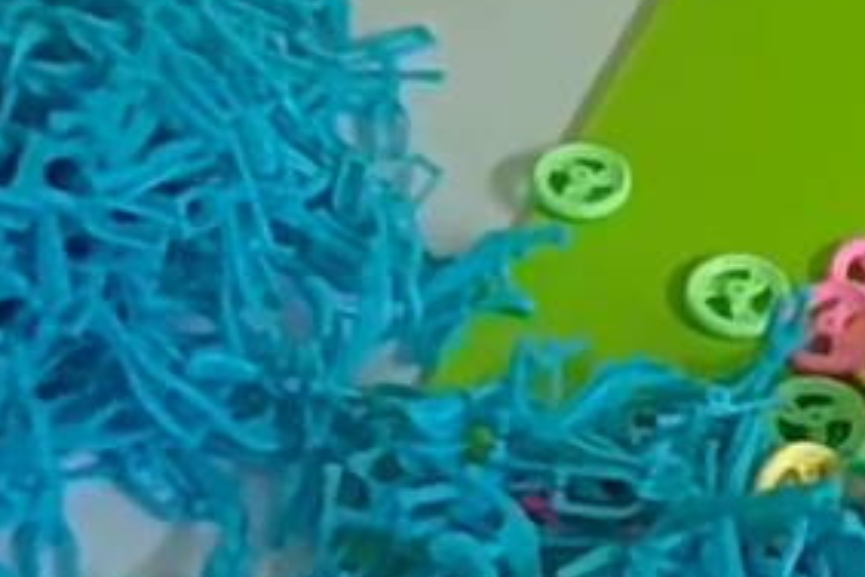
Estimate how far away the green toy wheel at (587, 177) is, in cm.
57.0
